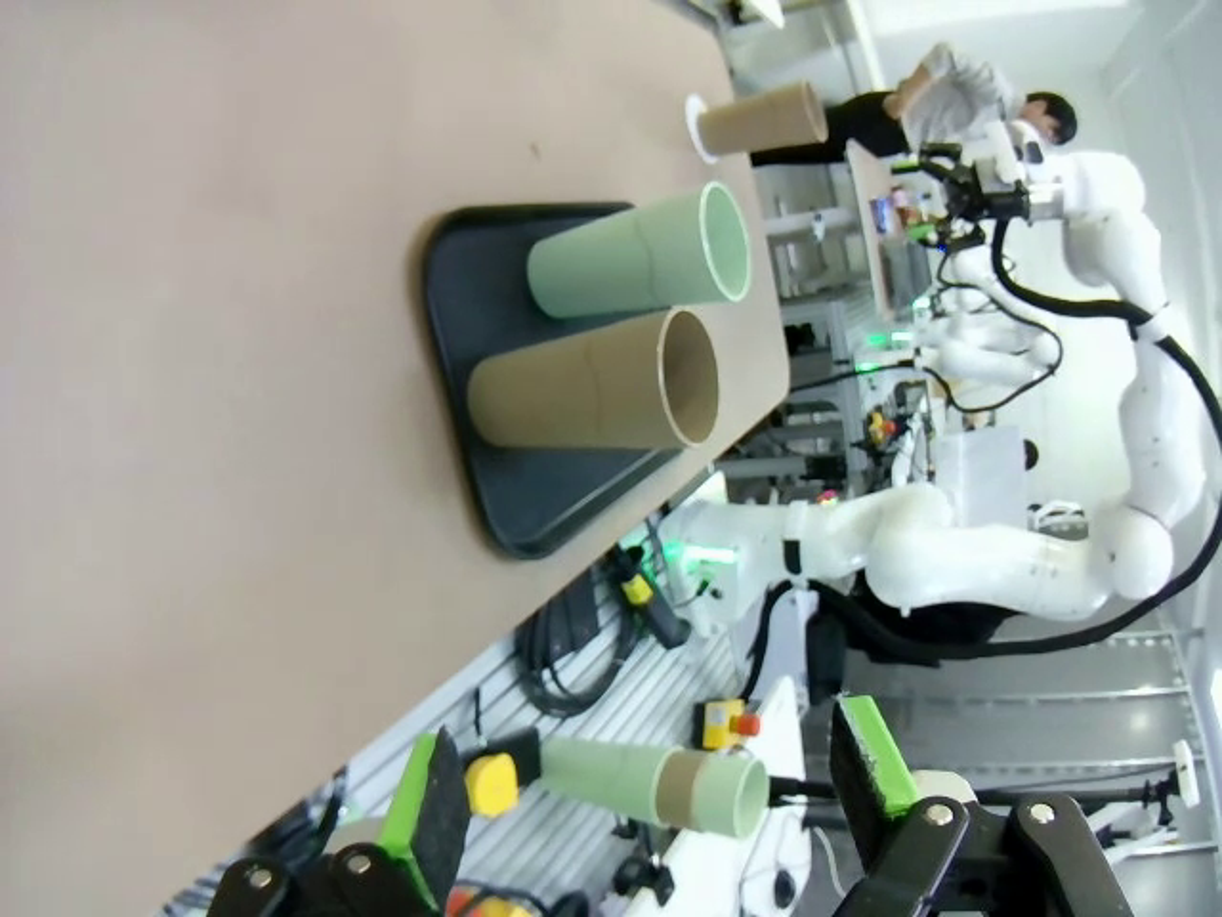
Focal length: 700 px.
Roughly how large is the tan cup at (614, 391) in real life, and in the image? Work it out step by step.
True size ≈ 16.8 cm
Endpoints: (473, 422), (716, 370)
Apparent size = √((716 − 473)² + (422 − 370)²) = 249 px
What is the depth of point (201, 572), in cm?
30.7
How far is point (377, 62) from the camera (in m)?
0.40
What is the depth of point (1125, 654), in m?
3.32
